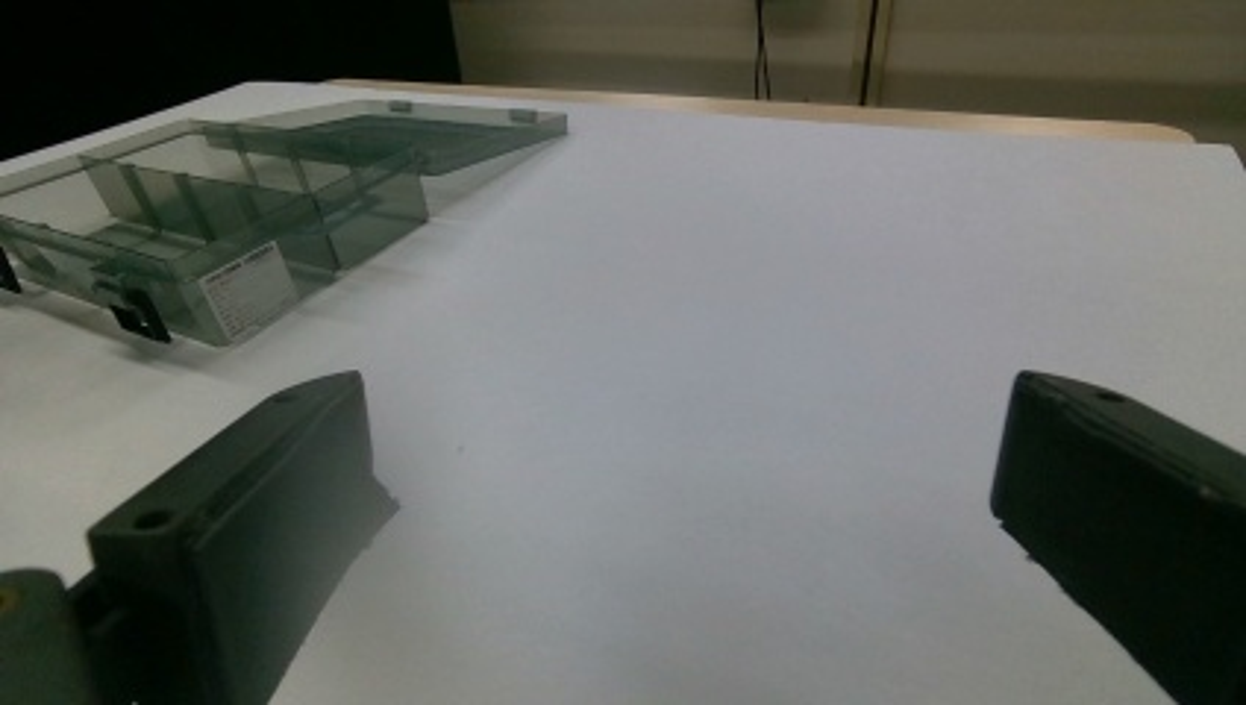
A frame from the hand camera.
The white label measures 32 millimetres across.
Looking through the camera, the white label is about 253 millimetres away.
